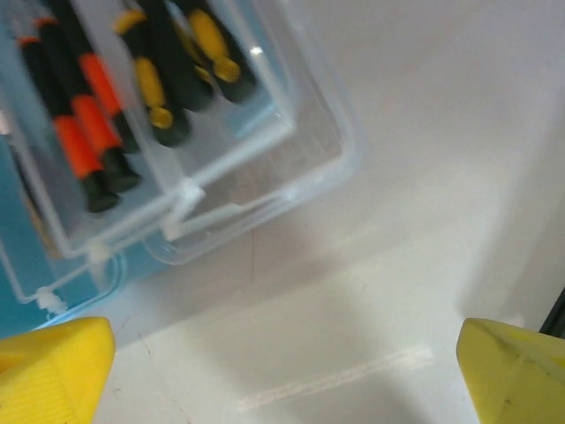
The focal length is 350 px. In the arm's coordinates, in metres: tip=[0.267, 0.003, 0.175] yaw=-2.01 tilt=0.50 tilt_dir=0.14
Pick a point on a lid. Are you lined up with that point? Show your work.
Lid: pixel (291, 169)
Going straight down, the gripper lands at: (349, 248)
Gap right in the image: about -0.043 m
Gap up in the image: about 0.056 m
Image right, in the arm's axes = (cos(yaw), sin(yaw)) = (cos(-2.01), sin(-2.01)) = (-0.425, -0.905)
Image up, in the arm's axes = (-sin(yaw), cos(yaw)) = (0.905, -0.425)
Move = gap right * image right + gap up * image up = -0.043 * (-0.425, -0.905) + 0.056 * (0.905, -0.425) = (0.069, 0.015) m
New position = tip + move = (0.267, 0.003) + (0.069, 0.015) = (0.336, 0.018) m
Length of the move = sqrt(0.069^2 + 0.015^2) = 0.071 m
Lined up (within 0.02 m)? 0.071 >= 0.02, so no
